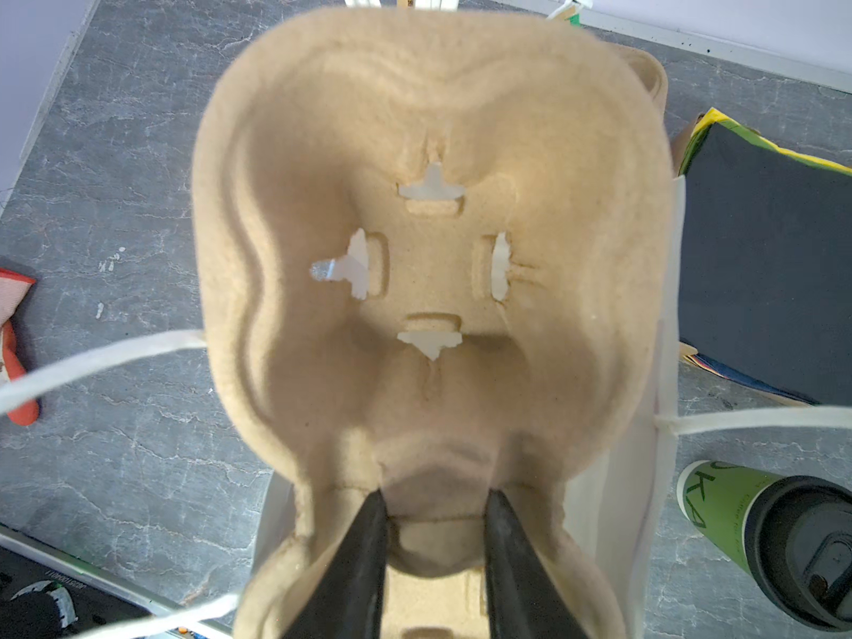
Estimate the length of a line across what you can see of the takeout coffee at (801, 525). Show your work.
Actual span ≈ 8.4 cm
Opposite edges: (751, 576), (840, 486)
Span in the image = √((840 - 751)² + (576 - 486)²) = 127 px
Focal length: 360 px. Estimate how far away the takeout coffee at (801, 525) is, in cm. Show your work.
Distance = focal length · actual span / span in the image = 360 · 8.4 / 127 = 23.8 cm
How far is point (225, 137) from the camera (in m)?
0.07
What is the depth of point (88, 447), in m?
0.39
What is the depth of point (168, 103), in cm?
43.9
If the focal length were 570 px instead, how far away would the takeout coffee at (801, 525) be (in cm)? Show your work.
Distance = focal length · actual span / span in the image = 570 · 8.4 / 127 = 37.7 cm
